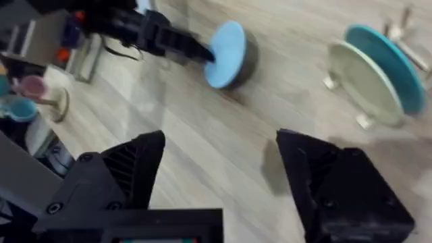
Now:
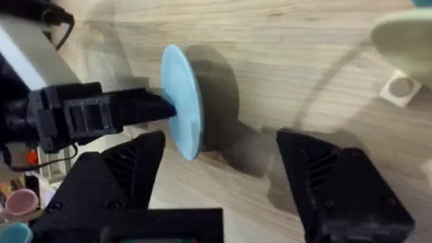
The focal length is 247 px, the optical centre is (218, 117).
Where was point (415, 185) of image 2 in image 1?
[321, 125]
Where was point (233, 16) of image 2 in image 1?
[271, 22]
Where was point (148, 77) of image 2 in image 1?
[199, 35]
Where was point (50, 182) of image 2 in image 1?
[75, 79]
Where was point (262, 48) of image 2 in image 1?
[280, 45]
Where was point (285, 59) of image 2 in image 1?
[289, 54]
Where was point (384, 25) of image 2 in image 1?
[332, 45]
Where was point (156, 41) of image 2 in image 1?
[216, 16]
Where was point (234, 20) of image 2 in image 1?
[270, 25]
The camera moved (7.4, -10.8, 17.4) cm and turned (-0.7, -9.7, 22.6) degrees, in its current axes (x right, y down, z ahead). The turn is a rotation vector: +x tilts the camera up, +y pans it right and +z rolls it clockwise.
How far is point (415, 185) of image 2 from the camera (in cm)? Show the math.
Match in image 1: (321, 125)
Lens distortion: small
With the camera's turn undone = (321, 125) rotated by (0.7, 9.7, -22.6) degrees = (367, 70)
Disparity in y = 70 - 185 = -115 px
Pixels from centre = 70 - 117 = -47 px
Depth = (focal length * move down - pixels from centre * move ahead) / disparity = (247 * (-10.8) - (-47) * 17.4) / (-115) = (-2667.6 - (-817.8)) / (-115) = -1849.8 / (-115) = 16.1 cm
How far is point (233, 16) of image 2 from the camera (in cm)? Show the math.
Match in image 1: (271, 22)
Lens distortion: small
With the camera's turn undone = (271, 22) rotated by (0.7, 9.7, -22.6) degrees = (272, -7)
Disparity in x = 272 - 233 = 39 px
Pixels from centre = 272 - 218 = 54 px
Depth = (focal length * move right - pixels from centre * move ahead) / disparity = (247 * 7.4 - 54 * 17.4) / 39 = (1827.8 - 939.6) / 39 = 888.2 / 39 = 22.8 cm
